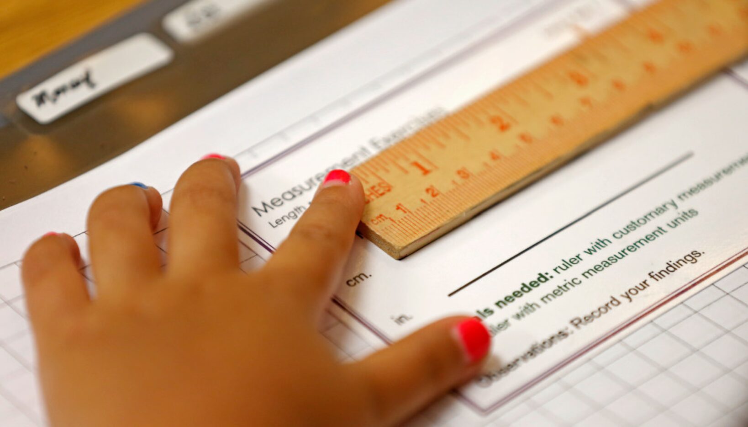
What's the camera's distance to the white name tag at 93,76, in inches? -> 13
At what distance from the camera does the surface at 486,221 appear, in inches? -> 12
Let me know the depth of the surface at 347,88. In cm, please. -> 33
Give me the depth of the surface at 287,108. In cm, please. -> 33
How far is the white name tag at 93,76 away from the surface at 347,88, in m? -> 0.08
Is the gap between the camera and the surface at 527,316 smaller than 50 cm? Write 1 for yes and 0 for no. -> 1
